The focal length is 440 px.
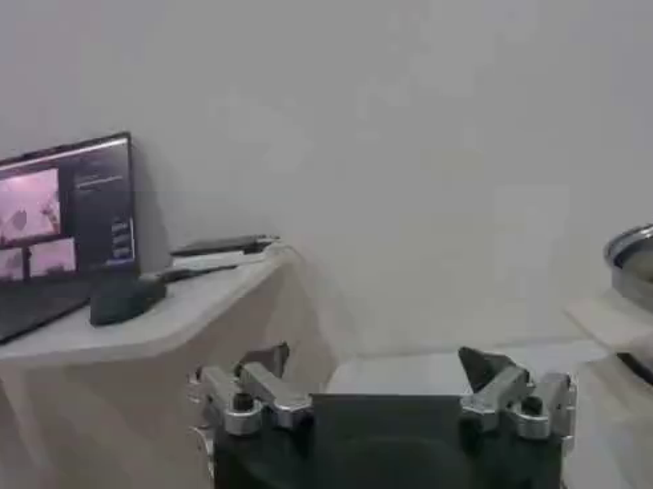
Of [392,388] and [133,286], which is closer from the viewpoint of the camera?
[133,286]

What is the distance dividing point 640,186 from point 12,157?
108.0 cm

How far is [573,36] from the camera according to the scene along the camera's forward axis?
0.574 m

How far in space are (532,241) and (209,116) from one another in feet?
1.833

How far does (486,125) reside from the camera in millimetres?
632

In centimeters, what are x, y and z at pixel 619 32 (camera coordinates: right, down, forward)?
(38.7, -28.0, 55.2)

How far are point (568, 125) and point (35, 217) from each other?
90.0cm

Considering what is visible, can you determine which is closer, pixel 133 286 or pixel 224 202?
pixel 133 286

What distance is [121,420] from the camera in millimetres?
936

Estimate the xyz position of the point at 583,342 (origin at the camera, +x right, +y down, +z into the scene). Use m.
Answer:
(0.387, 0.147, 0.634)

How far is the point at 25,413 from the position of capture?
1006 mm

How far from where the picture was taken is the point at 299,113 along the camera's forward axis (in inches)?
27.78

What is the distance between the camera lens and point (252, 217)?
0.761 m

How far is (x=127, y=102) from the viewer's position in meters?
0.785

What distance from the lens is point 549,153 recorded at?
61.4 cm

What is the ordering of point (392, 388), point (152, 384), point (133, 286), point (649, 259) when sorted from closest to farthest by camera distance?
point (649, 259) < point (133, 286) < point (392, 388) < point (152, 384)

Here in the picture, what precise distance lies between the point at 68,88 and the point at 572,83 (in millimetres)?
837
